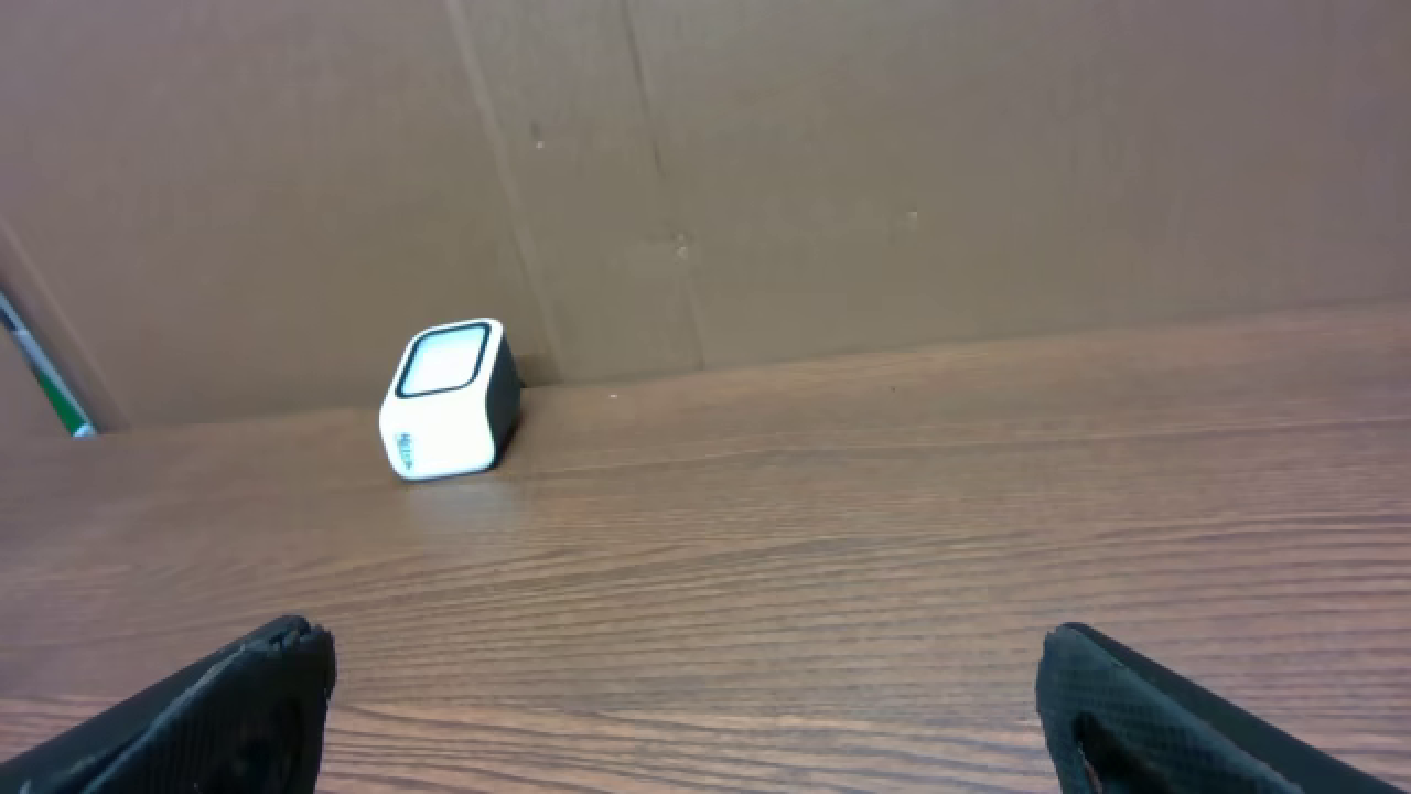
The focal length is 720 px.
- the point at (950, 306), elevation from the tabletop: 3.3 cm.
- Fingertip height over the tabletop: 18.8 cm.
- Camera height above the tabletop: 25.8 cm.
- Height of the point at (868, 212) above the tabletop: 12.1 cm.
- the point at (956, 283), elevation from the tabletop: 5.2 cm.
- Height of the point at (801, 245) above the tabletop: 10.2 cm.
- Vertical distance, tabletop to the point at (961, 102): 19.2 cm.
